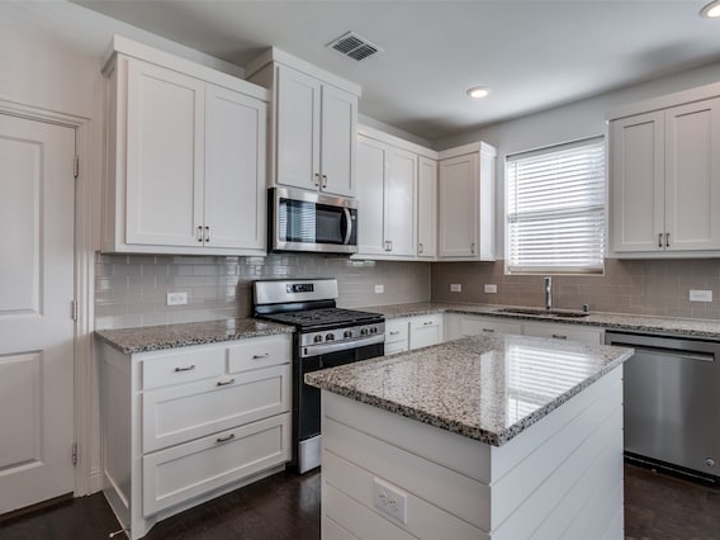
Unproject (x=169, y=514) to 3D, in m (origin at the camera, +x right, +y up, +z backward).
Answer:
(-0.99, -1.26, -2.15)

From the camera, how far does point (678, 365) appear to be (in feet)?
8.19

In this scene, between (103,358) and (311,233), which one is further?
(311,233)

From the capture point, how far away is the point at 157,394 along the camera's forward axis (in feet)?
6.67

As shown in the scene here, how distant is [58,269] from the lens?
2.28 meters

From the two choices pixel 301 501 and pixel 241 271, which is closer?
pixel 301 501

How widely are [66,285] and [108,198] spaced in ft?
1.75

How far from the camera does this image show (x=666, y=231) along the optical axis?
2788 millimetres

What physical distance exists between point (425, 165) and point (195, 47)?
88.1 inches

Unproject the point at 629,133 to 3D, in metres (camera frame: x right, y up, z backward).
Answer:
(1.95, 0.99, -2.94)

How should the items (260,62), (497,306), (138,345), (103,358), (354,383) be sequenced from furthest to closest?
(497,306), (260,62), (103,358), (138,345), (354,383)

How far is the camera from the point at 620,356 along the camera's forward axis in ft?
5.39

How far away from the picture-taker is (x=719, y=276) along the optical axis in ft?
9.26

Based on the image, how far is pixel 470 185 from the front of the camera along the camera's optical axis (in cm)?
396

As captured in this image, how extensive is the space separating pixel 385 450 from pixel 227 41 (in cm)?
265

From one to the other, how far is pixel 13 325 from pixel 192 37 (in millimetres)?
1953

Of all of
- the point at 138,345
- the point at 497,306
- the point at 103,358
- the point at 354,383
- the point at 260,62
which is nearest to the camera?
the point at 354,383

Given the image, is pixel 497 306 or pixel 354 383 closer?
pixel 354 383

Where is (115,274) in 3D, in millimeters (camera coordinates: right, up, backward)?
(-1438, -26, -2456)

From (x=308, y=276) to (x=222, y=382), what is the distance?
1344mm

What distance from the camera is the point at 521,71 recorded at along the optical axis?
3022mm

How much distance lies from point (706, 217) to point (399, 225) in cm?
224

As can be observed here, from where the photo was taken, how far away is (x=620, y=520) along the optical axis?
69.7 inches
